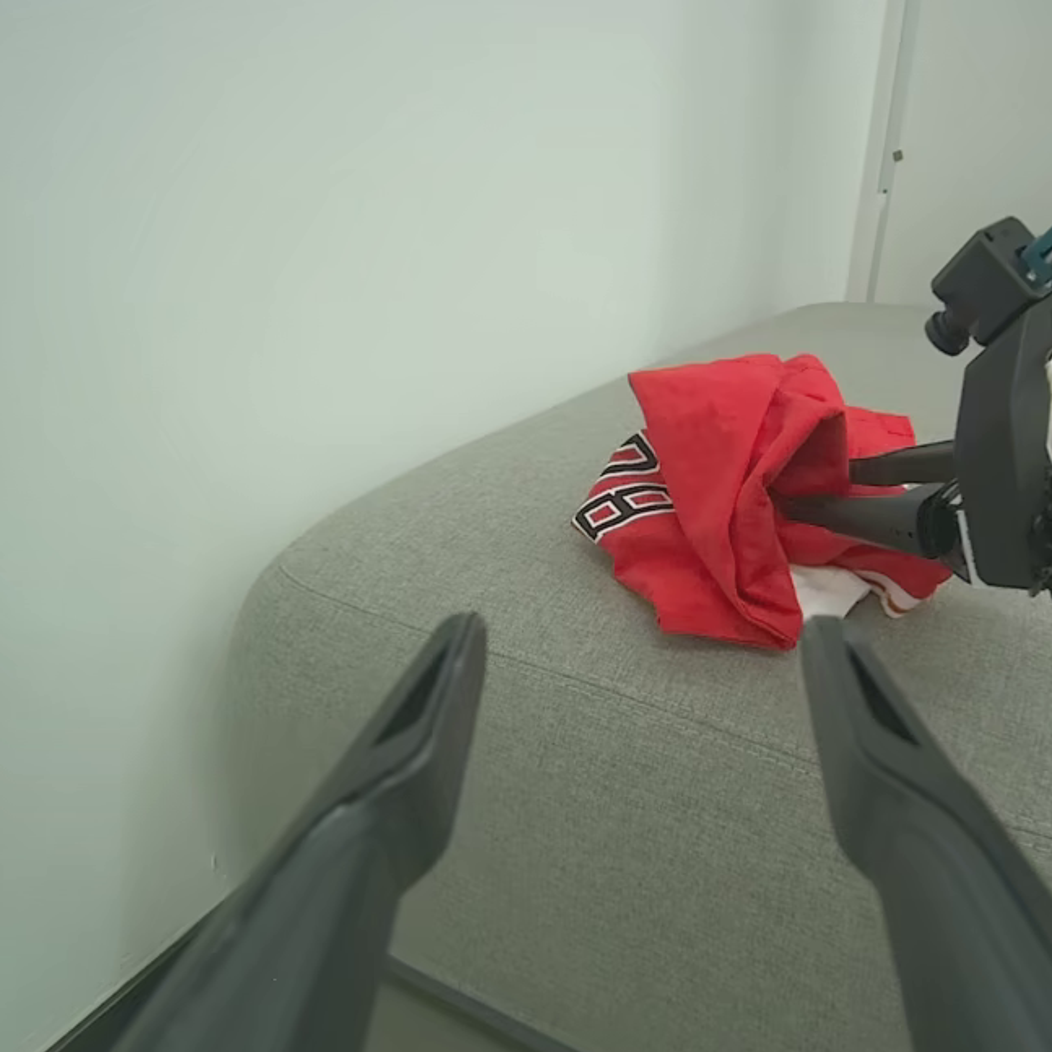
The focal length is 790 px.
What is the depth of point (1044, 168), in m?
1.123
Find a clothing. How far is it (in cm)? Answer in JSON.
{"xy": [752, 439], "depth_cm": 34.4}
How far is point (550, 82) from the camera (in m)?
0.616
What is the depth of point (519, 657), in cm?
37.4
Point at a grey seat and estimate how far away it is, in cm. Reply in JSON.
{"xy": [644, 911], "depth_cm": 36.0}
